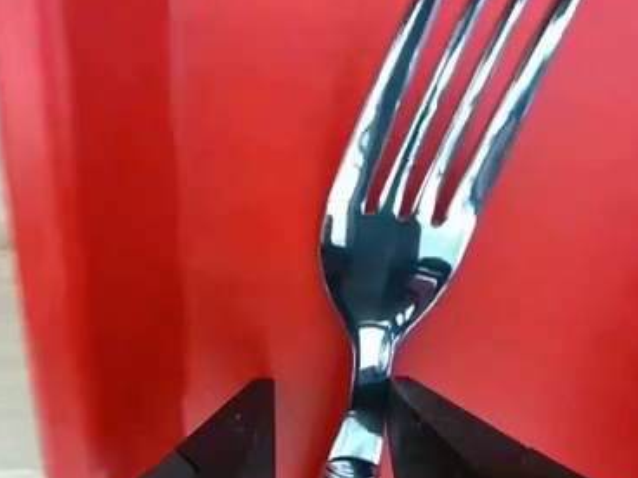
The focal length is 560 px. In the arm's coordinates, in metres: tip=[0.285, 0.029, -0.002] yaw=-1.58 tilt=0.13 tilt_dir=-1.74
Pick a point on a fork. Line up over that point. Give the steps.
Fork: pixel (384, 277)
Going straight down, the gripper lands at: (322, 396)
Gap right in the picture: about 0.010 m
Gap up in the picture: about 0.026 m
Picture right, in the arm's axes = (cos(yaw), sin(yaw)) = (cos(-1.58), sin(-1.58)) = (-0.009, -1.000)
Picture up, in the arm's axes = (-sin(yaw), cos(yaw)) = (1.000, -0.009)
Move = gap right * picture right + gap up * picture up = 0.010 * (-0.009, -1.000) + 0.026 * (1.000, -0.009) = (0.026, -0.010) m
New position = tip + move = (0.285, 0.029) + (0.026, -0.010) = (0.311, 0.019) m
Length of the move = sqrt(0.026^2 + (-0.010)^2) = 0.028 m
Lined up to begin with (within 0.02 m)? 0.028 >= 0.02, so no
